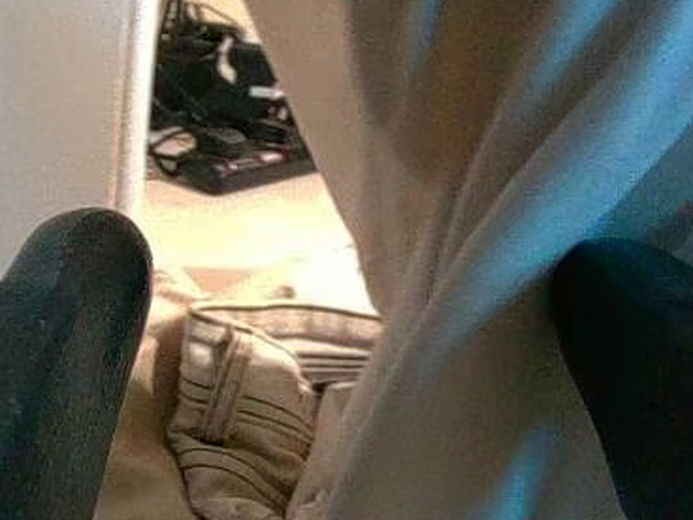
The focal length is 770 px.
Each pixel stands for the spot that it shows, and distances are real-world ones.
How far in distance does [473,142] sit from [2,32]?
227mm

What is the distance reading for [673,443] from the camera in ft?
0.254

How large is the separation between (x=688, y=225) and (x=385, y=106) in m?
0.041

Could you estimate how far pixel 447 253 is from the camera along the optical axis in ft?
0.326

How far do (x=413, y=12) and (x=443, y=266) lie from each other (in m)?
0.032

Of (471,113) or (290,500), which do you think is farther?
(290,500)

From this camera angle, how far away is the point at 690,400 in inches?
2.93

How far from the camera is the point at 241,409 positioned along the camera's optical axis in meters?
0.333

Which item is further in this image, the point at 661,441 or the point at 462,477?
the point at 462,477

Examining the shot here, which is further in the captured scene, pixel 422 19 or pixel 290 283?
pixel 290 283

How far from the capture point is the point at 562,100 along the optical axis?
0.088m

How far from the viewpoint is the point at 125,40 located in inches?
11.14

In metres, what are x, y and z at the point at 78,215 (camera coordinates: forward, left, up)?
(0.097, 0.035, 0.006)

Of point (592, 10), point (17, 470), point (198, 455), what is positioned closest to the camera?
point (17, 470)

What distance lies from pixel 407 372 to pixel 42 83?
22.9 centimetres

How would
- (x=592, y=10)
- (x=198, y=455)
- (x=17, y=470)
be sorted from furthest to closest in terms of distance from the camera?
1. (x=198, y=455)
2. (x=592, y=10)
3. (x=17, y=470)

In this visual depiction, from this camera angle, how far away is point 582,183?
89mm

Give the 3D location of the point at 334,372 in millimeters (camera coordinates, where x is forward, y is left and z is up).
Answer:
(388, 7, -55)

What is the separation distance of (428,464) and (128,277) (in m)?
0.046

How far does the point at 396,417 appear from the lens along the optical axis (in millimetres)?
103

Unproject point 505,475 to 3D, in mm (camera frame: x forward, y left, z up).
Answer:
(104, -20, -28)

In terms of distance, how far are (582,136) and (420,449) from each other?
0.149 ft

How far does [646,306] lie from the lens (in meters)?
0.082
